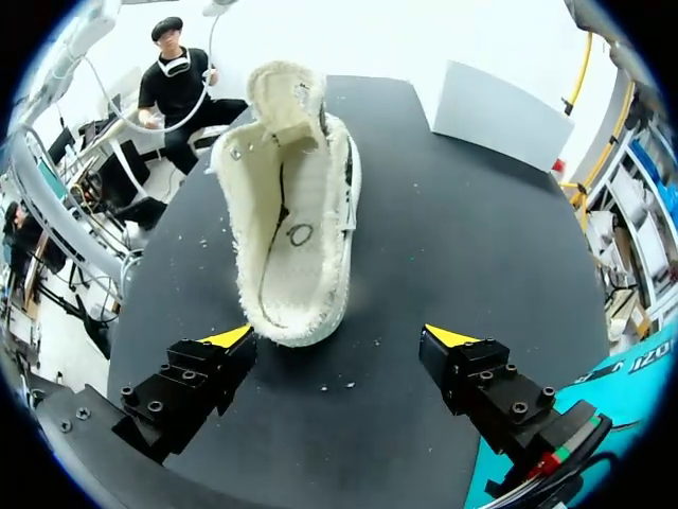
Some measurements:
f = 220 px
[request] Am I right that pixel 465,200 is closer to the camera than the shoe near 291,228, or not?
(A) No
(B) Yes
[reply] (A) No
